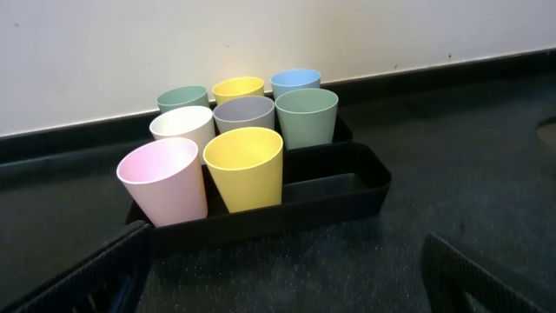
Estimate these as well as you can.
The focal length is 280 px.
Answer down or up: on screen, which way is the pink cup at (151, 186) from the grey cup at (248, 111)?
down

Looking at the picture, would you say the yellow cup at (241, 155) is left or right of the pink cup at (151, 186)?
right

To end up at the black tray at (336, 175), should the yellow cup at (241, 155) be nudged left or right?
right

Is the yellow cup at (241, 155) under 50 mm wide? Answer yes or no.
no

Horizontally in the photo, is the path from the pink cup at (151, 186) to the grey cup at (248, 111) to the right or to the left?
right

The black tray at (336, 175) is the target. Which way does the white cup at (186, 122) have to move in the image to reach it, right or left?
right

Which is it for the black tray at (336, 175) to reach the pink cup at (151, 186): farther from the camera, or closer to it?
closer

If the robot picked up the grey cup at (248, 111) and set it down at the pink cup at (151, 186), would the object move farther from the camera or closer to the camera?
closer

